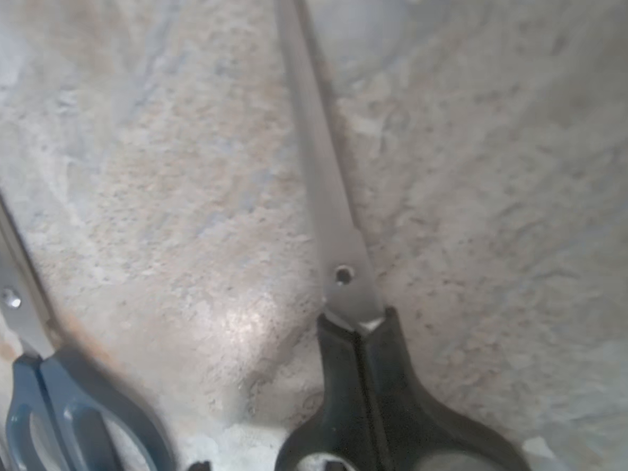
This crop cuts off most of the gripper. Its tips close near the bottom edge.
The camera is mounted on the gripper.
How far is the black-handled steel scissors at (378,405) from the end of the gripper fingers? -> 0.033 meters
